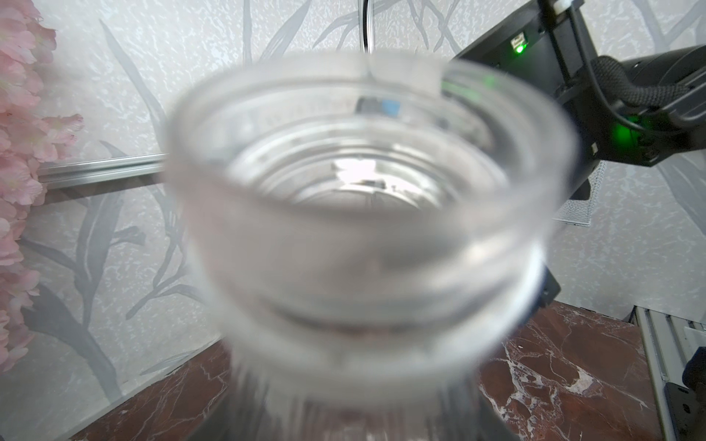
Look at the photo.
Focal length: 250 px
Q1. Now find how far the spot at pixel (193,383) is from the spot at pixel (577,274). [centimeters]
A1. Straight line: 89.7 centimeters.

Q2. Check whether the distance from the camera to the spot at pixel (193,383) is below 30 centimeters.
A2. No.

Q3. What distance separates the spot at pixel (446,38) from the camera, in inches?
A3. I'd say 26.7 inches.

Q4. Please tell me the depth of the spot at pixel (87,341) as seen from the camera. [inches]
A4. 17.1 inches, roughly.

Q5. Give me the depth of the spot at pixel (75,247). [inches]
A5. Around 16.0 inches.

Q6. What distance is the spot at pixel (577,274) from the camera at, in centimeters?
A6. It's 62.1 centimeters away.

